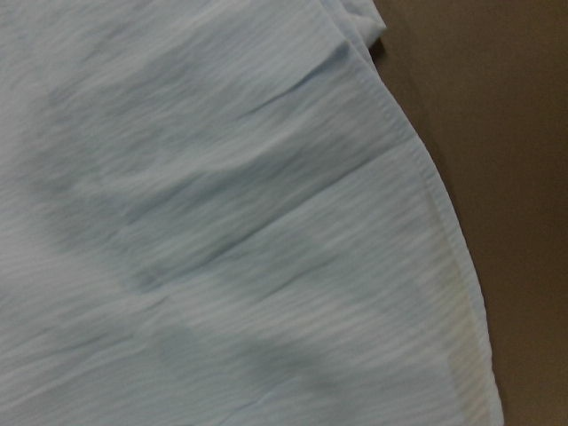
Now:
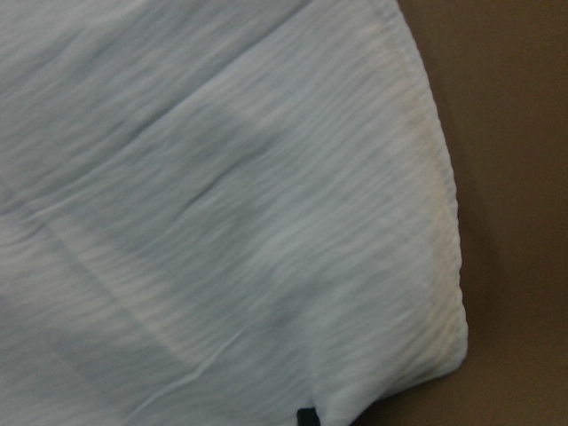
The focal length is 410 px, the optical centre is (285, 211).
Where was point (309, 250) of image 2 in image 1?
[353, 343]
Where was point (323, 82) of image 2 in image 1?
[375, 220]
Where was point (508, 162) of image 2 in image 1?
[512, 294]
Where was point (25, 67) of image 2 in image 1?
[166, 190]
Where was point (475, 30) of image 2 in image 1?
[498, 188]
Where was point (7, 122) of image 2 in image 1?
[152, 227]
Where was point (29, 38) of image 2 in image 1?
[170, 170]
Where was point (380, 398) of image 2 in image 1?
out of view
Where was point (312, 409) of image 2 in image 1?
out of view
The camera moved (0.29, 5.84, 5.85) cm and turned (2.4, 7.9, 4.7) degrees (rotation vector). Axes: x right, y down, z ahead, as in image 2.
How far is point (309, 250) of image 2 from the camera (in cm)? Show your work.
In image 1: (353, 343)
Lens distortion: small
Corrected for the turn = (353, 343) rotated by (-2.4, -7.9, -4.7) degrees = (308, 356)
Disparity in y = 356 - 250 = 106 px
Pixels from centre = 356 - 211 = 145 px
Depth = (focal length * move down - pixels from centre * move ahead) / disparity = (410 * 5.84 - 145 * 5.85) / 106 = (2394.4 - 848.25) / 106 = 1546.15 / 106 = 14.6 cm
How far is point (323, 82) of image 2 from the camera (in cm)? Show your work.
In image 1: (375, 220)
Lens distortion: small
Corrected for the turn = (375, 220) rotated by (-2.4, -7.9, -4.7) degrees = (318, 232)
Disparity in y = 232 - 82 = 150 px
Pixels from centre = 232 - 211 = 21 px
Depth = (focal length * move down - pixels from centre * move ahead) / disparity = (410 * 5.84 - 21 * 5.85) / 150 = (2394.4 - 122.85) / 150 = 2271.55 / 150 = 15.1 cm
